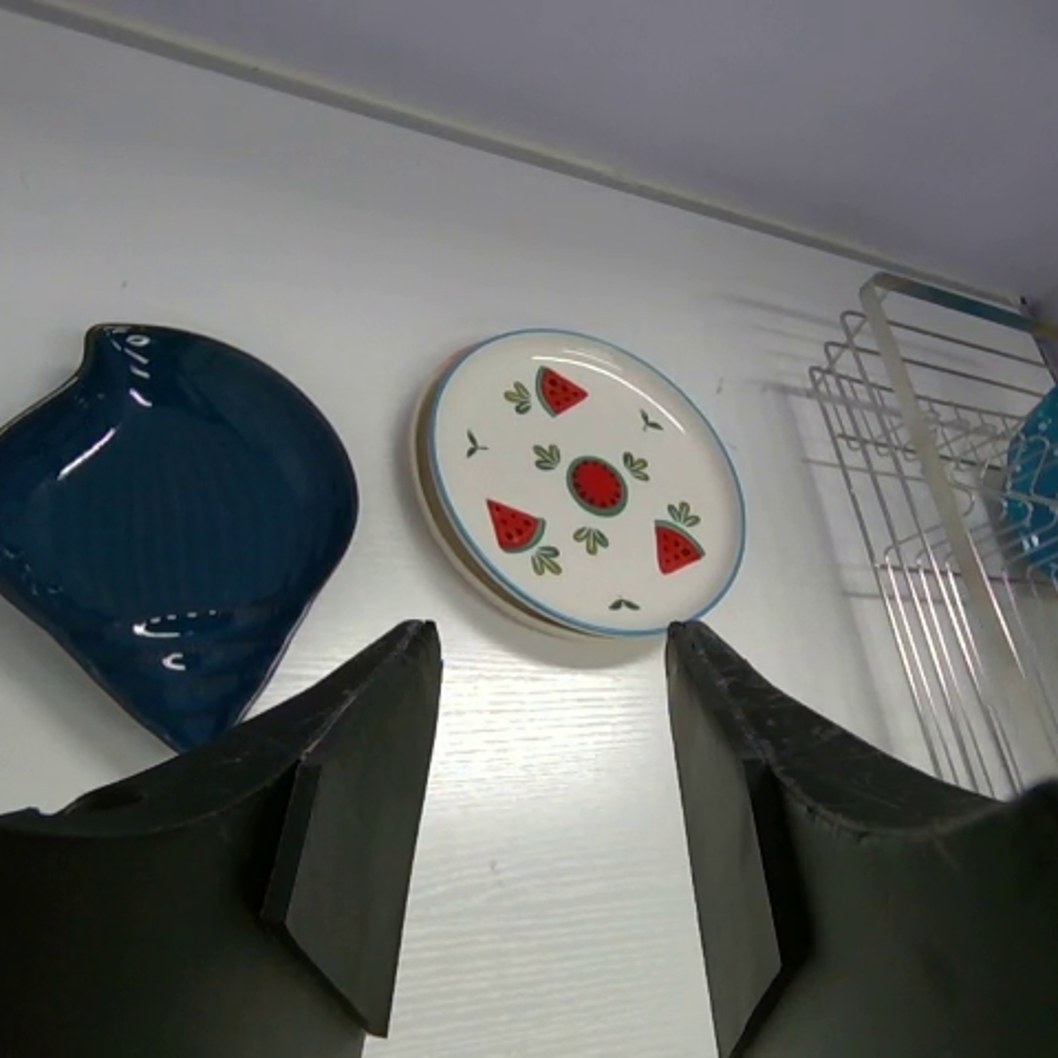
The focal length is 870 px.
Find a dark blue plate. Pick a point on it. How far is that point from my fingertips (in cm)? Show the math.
Where the fingertips would meet: pixel (549, 635), depth ≈ 14.9 cm
Dark blue plate: pixel (159, 521), depth ≈ 37.8 cm
Ahead = object depth - fingertip depth = 37.8 - 14.9 = 22.9 cm
Right of the fingertips ≈ -18.1 cm
Down from the fingertips ≈ -2.5 cm
Distance = sqrt(ahead^2 + right^2 + down^2) = sqrt(22.9^2 + (-18.1)^2 + (-2.5)^2) = 29.3 cm
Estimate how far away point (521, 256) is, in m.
0.600
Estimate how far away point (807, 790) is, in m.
0.074
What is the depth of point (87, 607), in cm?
34.5
